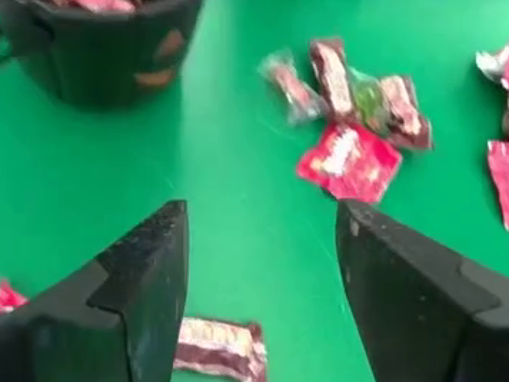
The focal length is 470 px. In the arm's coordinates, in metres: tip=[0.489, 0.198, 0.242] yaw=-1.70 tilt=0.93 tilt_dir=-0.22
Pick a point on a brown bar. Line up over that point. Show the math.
Brown bar: at (219, 351)
Going straight down, the gripper lands at: (192, 364)
Gap right in the picture ≈ 0.016 m
Gap up in the picture ≈ 0.008 m
Picture right, in the arm's axes = (cos(yaw), sin(yaw)) = (cos(-1.70), sin(-1.70)) = (-0.129, -0.992)
Picture up, in the arm's axes = (-sin(yaw), cos(yaw)) = (0.992, -0.129)
Move = gap right × picture right + gap up × picture up = 0.016 × (-0.129, -0.992) + 0.008 × (0.992, -0.129) = (0.006, -0.017) m
Target = tip + move = (0.489, 0.198) + (0.006, -0.017) = (0.495, 0.181) m
Length of the move = √(0.006² + (-0.017)²) = 0.018 m
Lined up before moving (within 0.02 m)? 0.018 < 0.02, so yes
